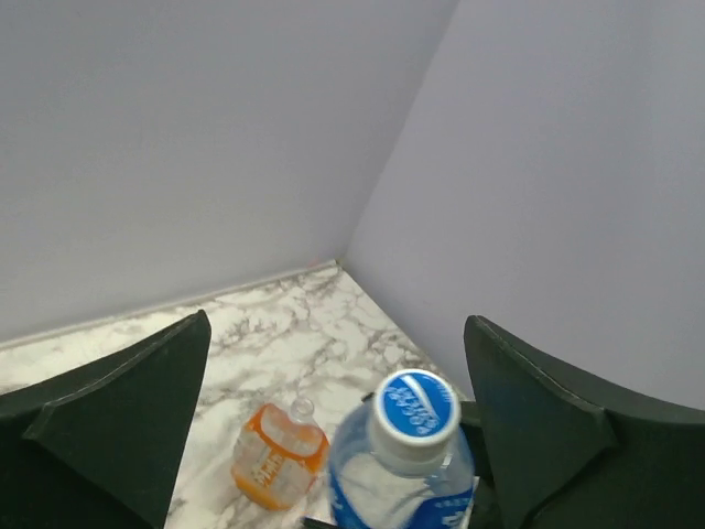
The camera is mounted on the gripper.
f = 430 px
Q: Assuming they are the same real size, which would fill more of this camera's frame, the bottle seen at (x=280, y=452) or the blue-and-white cap seen at (x=414, y=419)?
A: The blue-and-white cap
Q: When grasped by the same hand, would the blue-and-white cap seen at (x=414, y=419) stick out further from the fingers than the bottle seen at (x=280, y=452)?
A: No
Q: Shove the blue-and-white cap seen at (x=414, y=419) away from the bottle seen at (x=280, y=452): does it go right or left in this picture?
A: Right
Q: Under the convention that brightness falls off with distance from the lens in a depth image, which object shows up more brightly, the bottle seen at (x=280, y=452) or the blue-and-white cap seen at (x=414, y=419)?
A: The blue-and-white cap
Q: If I'm looking into the lens and want the bottle seen at (x=280, y=452) moved next to the blue-and-white cap seen at (x=414, y=419), do I move it to my right or left?
A: Left
Q: If a slot were just wide enough for the blue-and-white cap seen at (x=414, y=419) to pass through, could the bottle seen at (x=280, y=452) pass through it too?
A: No
